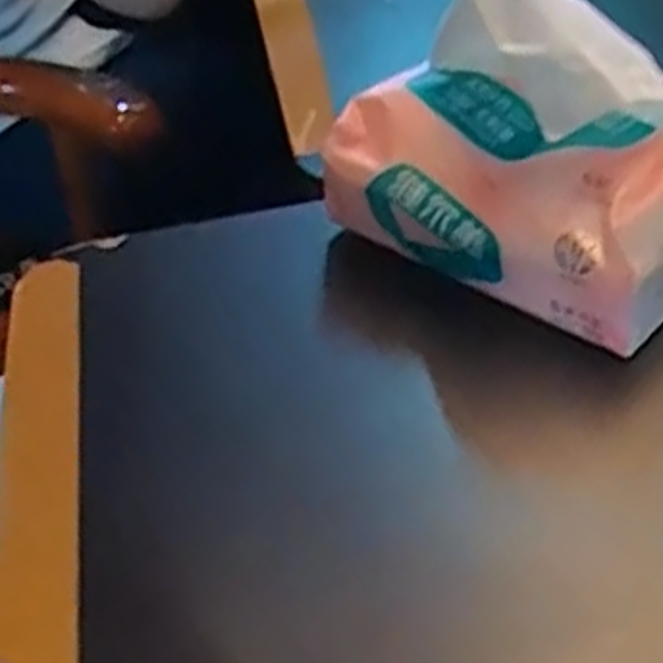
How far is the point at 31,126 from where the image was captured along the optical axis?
0.83 meters

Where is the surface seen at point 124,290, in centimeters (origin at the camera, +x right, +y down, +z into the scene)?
(-8.4, -1.7, 44.5)

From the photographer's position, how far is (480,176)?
14.93 inches

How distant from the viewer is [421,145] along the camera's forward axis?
38.7 cm

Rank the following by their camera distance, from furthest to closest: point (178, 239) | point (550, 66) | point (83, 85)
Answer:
point (83, 85)
point (178, 239)
point (550, 66)

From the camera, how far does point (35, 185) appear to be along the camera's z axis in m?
0.97

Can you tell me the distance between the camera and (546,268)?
361 mm

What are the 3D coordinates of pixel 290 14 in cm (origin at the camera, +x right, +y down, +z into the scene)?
(-2.6, -19.6, 67.8)

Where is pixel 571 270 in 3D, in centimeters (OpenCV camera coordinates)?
(7.6, -1.9, 34.7)

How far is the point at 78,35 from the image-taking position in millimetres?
897

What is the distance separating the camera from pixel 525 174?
0.37 m

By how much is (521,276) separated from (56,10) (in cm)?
58.8

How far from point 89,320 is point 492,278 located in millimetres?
169

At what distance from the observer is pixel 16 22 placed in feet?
2.70

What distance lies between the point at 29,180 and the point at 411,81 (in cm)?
62.6

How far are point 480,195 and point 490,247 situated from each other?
21 mm

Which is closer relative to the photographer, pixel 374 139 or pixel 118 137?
pixel 374 139

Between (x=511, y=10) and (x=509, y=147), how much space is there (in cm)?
4.7

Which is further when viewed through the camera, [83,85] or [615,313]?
[83,85]

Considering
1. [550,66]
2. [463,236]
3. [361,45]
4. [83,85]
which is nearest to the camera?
[550,66]

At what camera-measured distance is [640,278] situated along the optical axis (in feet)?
1.14

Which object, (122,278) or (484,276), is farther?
(122,278)

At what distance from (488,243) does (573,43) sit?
7.2 centimetres
